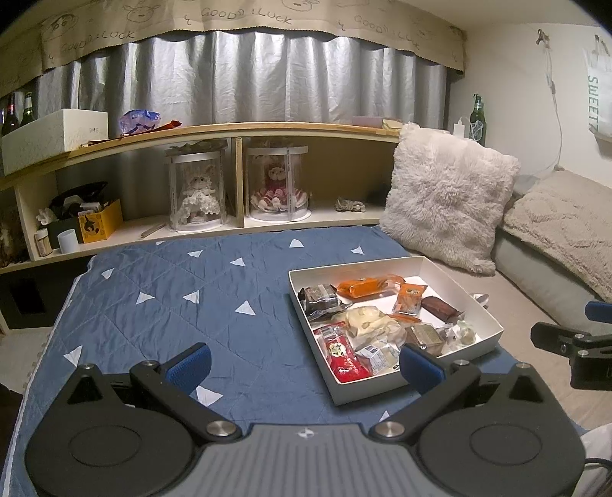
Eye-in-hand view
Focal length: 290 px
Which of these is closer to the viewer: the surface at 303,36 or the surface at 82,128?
the surface at 82,128

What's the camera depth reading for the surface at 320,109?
93.4 cm

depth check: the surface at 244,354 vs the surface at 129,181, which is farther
the surface at 129,181

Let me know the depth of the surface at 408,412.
6.7 cm

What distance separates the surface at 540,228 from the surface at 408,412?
76.9 cm

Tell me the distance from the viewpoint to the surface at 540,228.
54.1 cm

